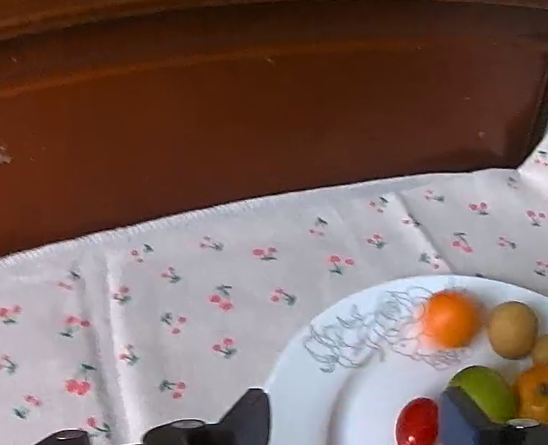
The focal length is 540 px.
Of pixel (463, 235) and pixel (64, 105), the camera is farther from pixel (463, 235).
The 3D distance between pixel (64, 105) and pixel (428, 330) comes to 0.221 meters.
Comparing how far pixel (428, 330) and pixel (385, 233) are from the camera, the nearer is pixel (428, 330).
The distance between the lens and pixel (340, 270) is 0.305 meters.
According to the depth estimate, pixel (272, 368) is 0.236 meters from the camera.
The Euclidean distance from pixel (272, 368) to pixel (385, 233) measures 0.131 meters.
